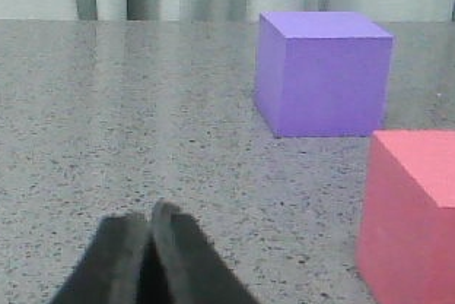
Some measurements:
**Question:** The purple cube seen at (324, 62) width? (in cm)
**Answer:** 8 cm

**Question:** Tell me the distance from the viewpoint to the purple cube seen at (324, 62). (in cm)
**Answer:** 39 cm

